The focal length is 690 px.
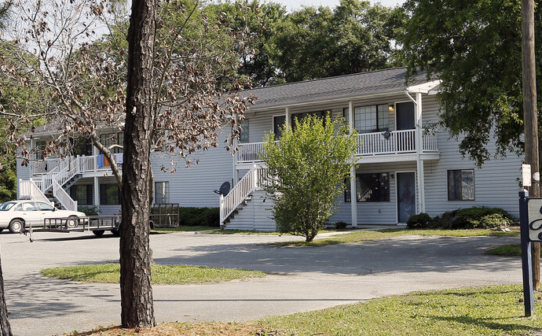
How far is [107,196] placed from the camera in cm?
4326

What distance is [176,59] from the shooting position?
15230mm

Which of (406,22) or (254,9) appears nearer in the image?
(254,9)

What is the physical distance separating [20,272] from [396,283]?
8.90m

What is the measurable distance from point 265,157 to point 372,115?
280 inches

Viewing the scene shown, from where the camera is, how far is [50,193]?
41505 millimetres

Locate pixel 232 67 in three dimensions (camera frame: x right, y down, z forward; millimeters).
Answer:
(-857, -2286, 15693)

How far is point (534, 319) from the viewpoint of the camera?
8.39 metres

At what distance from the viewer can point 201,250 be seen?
20.6 metres

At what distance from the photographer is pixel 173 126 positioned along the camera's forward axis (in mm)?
14760

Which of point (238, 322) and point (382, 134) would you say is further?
point (382, 134)

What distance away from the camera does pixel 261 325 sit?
27.1ft

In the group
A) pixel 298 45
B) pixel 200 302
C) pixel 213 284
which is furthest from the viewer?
pixel 298 45

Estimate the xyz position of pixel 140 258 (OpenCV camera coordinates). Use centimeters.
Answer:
(-129, 89, 694)

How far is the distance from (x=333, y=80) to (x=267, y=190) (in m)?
13.1

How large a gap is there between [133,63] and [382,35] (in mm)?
43292

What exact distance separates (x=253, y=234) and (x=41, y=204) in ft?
41.0

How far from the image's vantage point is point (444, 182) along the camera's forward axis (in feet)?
93.4

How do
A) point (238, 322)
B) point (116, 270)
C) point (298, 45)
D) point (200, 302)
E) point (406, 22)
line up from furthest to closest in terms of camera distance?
point (298, 45)
point (406, 22)
point (116, 270)
point (200, 302)
point (238, 322)

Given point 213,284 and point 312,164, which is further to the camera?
point 312,164

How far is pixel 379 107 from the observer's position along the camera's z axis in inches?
1201

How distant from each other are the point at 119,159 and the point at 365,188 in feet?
51.4

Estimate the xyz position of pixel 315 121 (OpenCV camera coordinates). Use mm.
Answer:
(1416, -1473, 21803)
